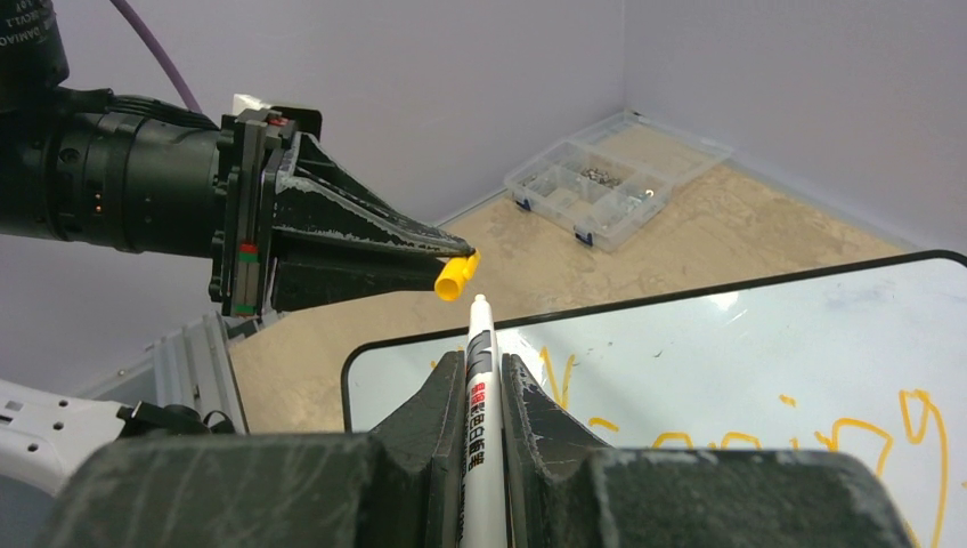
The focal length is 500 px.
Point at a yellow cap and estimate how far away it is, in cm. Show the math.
Pixel: (454, 276)
Edge pixels: (440, 298), (468, 256)
Size in pixels = √((468 - 440)² + (298 - 256)²) = 50 px
Physical size ≈ 2.2 cm
Depth = focal length × physical size / size in pixels = 500 × 2.2 / 50 = 22.0 cm
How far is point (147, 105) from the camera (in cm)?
20.1
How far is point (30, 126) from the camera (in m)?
0.176
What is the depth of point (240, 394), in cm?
58.8
